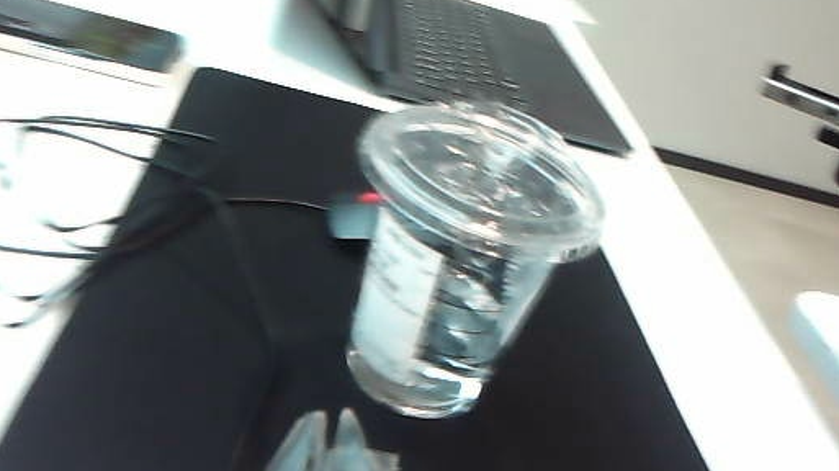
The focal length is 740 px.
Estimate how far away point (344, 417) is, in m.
0.29
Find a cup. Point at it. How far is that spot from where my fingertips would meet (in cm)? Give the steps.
Where the fingertips would meet: pixel (330, 445), depth ~ 9.5 cm
Cup: pixel (489, 201), depth ~ 27.0 cm
Ahead = object depth - fingertip depth = 27.0 - 9.5 = 17.5 cm
Right of the fingertips ~ 4.1 cm
Down from the fingertips ~ -1.8 cm
Straight-line distance = sqrt(ahead**2 + right**2 + down**2) = sqrt(17.5**2 + 4.1**2 + (-1.8)**2) = 18.1 cm
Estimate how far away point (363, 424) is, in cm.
29.4
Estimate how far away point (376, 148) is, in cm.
27.5
